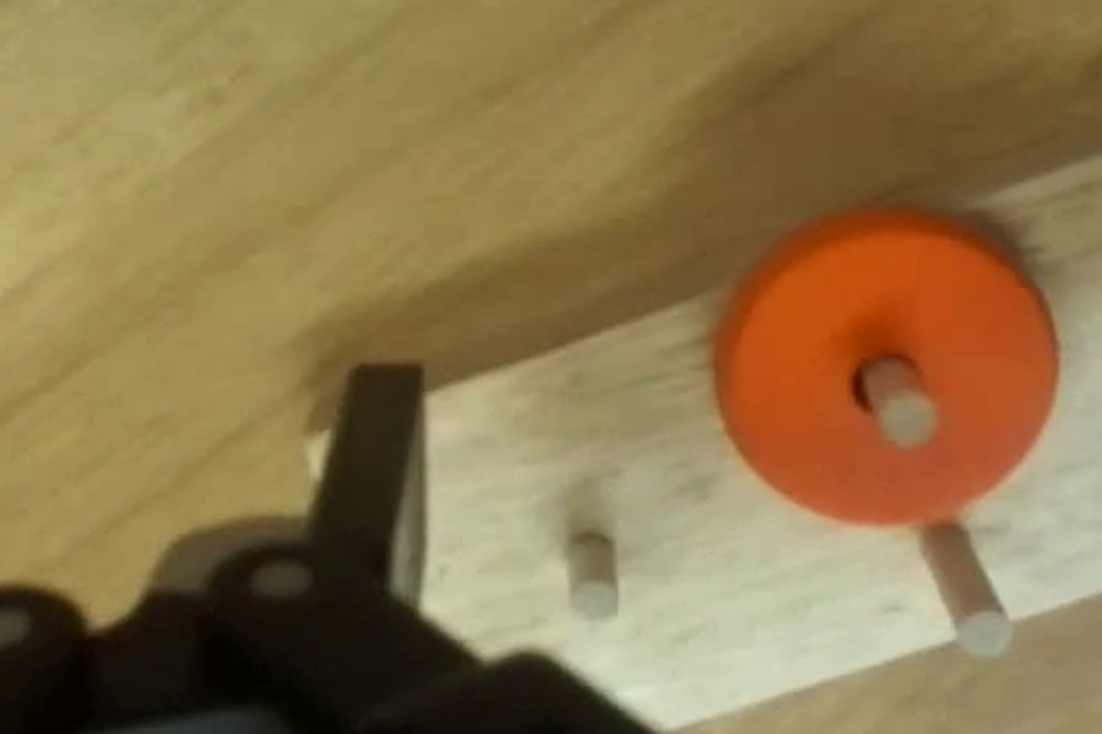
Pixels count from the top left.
### Locate the disk with one point. Answer "unknown" if you can't see it.
(792, 368)

